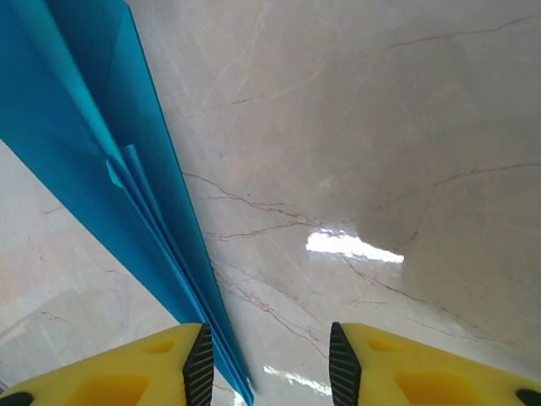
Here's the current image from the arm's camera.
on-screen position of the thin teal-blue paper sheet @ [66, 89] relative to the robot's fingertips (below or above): above
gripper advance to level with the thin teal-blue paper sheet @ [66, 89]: 7 centimeters
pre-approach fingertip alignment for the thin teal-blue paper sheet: 7 centimeters left / 4 centimeters up
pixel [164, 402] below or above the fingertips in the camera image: below
